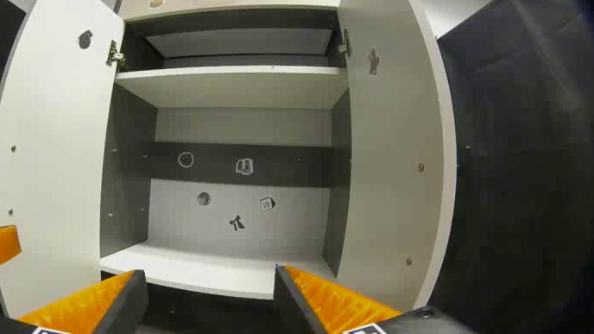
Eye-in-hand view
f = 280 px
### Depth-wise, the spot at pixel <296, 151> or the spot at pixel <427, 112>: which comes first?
the spot at pixel <427, 112>

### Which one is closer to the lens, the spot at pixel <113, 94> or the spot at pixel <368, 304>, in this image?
the spot at pixel <368, 304>

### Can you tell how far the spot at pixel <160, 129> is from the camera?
0.716 m

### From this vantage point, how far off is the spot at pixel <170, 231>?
0.692 m

